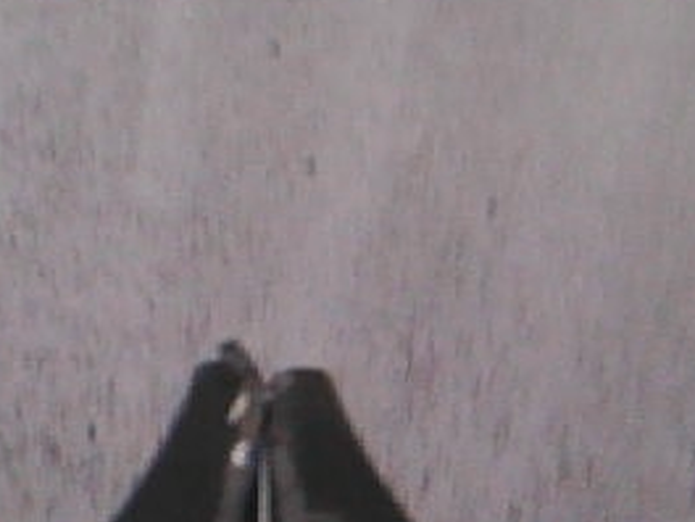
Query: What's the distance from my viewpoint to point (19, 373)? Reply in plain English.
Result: Close to 12.1 inches.
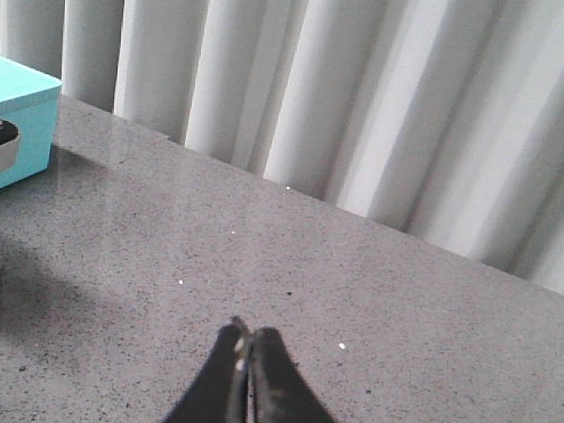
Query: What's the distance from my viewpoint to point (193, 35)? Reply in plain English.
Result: Close to 28.1 inches.
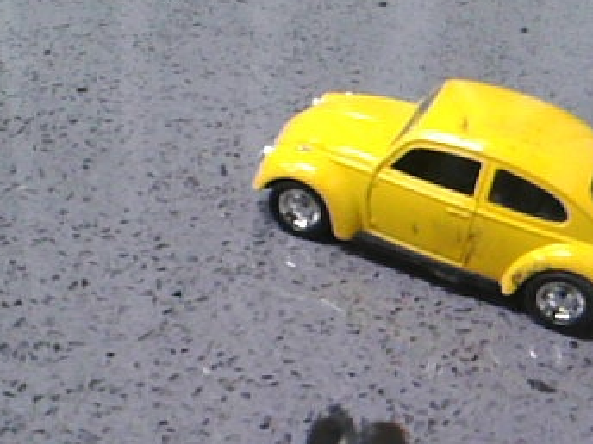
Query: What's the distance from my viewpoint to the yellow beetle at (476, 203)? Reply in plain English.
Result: Close to 7.7 inches.
